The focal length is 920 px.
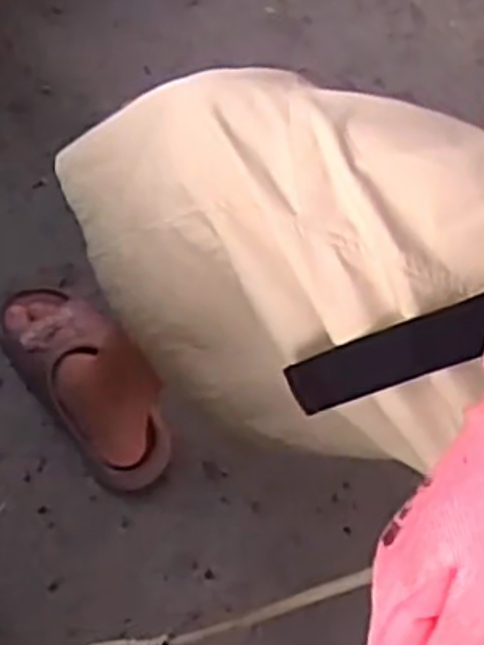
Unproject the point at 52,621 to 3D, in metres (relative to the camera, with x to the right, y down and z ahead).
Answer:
(-0.177, 0.278, 0.883)

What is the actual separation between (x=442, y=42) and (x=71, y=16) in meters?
0.477

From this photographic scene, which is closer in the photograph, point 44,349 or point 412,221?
point 412,221

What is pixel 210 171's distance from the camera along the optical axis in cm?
58.5

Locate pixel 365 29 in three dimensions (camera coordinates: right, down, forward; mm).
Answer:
(160, -380, 1171)

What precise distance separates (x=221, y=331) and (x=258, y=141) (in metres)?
0.172

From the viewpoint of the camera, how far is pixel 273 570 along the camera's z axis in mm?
914

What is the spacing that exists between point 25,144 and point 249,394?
1.789 ft

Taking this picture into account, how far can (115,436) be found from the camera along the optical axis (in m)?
0.907

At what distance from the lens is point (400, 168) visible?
0.545m

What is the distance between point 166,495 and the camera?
94.4cm

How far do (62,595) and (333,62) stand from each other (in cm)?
71.3

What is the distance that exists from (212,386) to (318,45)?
602 millimetres

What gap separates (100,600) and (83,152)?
0.439m

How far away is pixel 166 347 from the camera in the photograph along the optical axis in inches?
29.15

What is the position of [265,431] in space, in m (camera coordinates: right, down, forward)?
(0.019, 0.084, 0.731)

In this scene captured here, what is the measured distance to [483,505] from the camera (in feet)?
0.971

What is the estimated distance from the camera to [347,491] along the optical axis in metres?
0.932

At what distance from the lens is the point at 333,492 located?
934 millimetres
